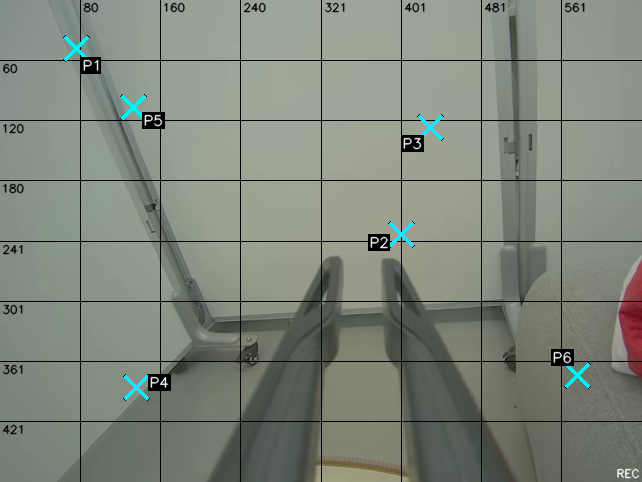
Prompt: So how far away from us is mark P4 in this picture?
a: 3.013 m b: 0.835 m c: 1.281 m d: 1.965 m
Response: b

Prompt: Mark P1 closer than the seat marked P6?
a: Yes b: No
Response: b

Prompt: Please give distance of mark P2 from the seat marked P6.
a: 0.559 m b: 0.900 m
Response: a

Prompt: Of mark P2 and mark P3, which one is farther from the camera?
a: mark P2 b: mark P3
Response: a

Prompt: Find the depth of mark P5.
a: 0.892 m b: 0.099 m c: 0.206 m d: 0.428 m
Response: a

